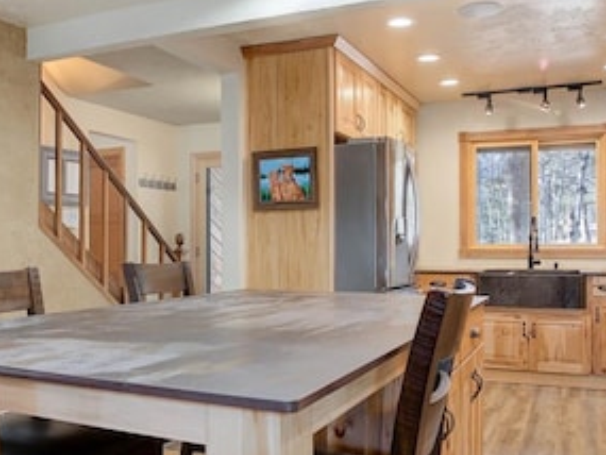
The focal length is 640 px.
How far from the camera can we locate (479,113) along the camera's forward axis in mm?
6123

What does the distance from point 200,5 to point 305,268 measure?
1.78 metres

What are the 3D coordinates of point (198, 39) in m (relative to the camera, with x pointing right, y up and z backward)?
(-0.65, 1.15, -3.92)

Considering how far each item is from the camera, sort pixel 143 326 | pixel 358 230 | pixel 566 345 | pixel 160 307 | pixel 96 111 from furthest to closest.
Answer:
pixel 96 111 > pixel 566 345 > pixel 358 230 > pixel 160 307 > pixel 143 326

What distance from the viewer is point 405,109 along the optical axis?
19.3 feet

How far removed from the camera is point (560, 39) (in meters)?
4.34

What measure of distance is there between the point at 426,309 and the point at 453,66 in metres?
4.21

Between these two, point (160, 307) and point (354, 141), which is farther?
point (354, 141)

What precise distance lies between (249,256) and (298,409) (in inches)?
141

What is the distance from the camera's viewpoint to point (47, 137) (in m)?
5.85

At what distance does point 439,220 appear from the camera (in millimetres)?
6266

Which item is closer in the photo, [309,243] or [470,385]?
[470,385]

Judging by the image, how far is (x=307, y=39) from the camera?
13.8 feet

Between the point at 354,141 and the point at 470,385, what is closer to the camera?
the point at 470,385

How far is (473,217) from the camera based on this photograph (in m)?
6.19

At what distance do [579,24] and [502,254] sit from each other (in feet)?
8.20

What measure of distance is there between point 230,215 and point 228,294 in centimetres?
175

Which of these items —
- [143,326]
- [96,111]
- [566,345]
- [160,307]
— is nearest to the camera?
[143,326]

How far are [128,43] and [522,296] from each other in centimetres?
361

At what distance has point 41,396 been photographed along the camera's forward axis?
1.06m

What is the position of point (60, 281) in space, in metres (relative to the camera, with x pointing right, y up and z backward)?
(-1.58, -0.36, -4.06)

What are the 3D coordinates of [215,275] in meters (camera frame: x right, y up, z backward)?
(-1.01, -0.55, -7.23)

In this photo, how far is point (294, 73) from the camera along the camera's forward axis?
432 cm
